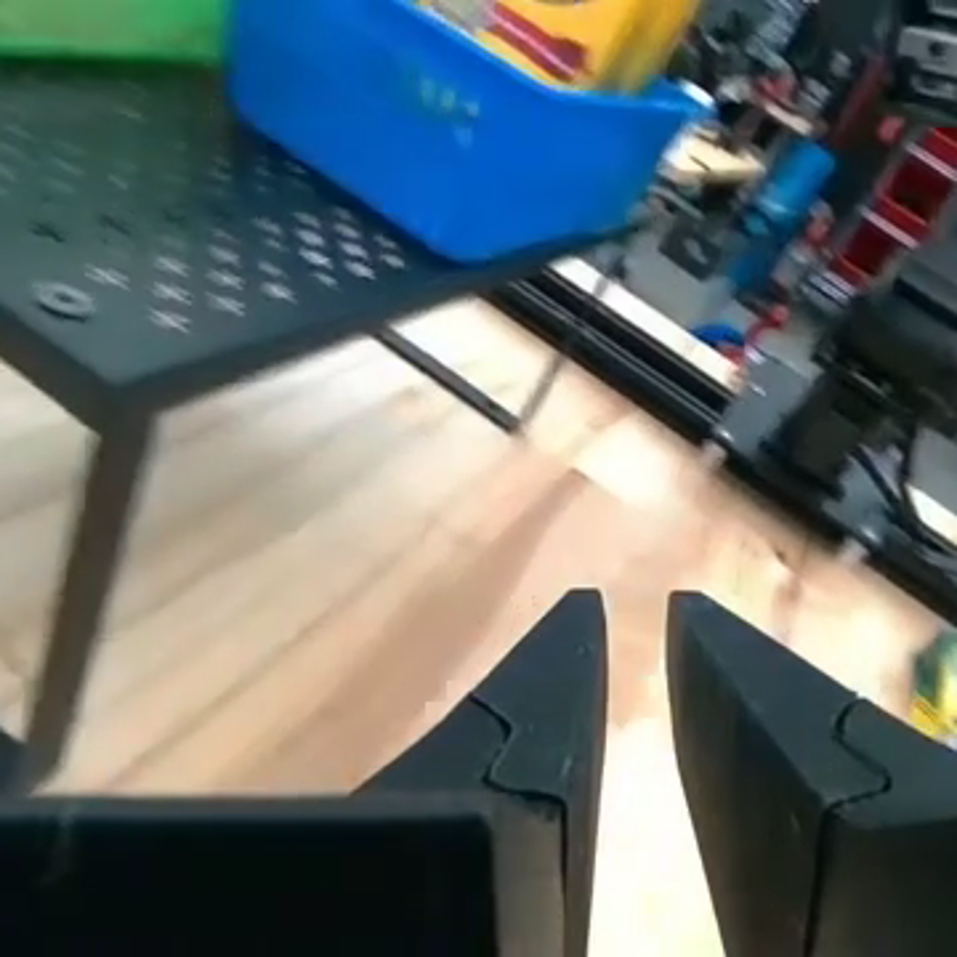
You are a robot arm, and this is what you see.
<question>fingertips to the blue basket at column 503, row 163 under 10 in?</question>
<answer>yes</answer>
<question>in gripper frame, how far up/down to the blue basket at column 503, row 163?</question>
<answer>2.3 in up</answer>
